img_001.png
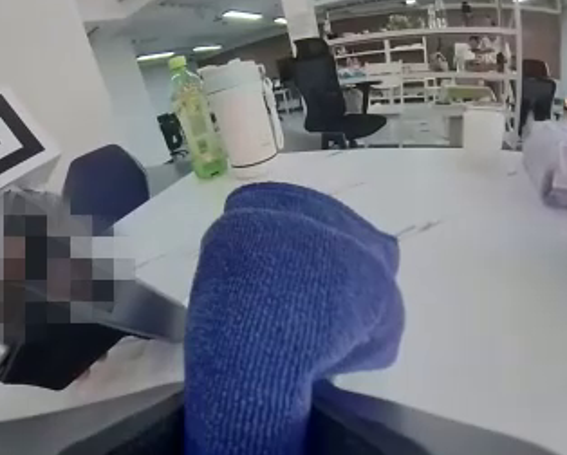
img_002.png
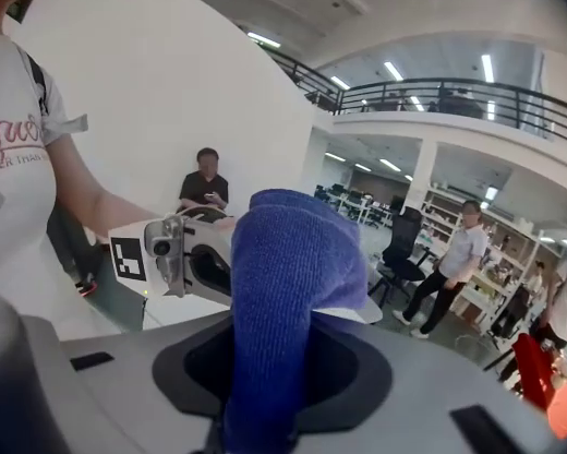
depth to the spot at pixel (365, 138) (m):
3.55
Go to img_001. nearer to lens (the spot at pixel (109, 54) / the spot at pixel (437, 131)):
spot at pixel (437, 131)
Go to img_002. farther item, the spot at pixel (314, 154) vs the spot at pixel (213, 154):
spot at pixel (314, 154)
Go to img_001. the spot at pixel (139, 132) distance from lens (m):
4.83
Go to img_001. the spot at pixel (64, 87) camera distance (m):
1.34
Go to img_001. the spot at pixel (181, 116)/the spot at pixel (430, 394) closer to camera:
spot at pixel (430, 394)
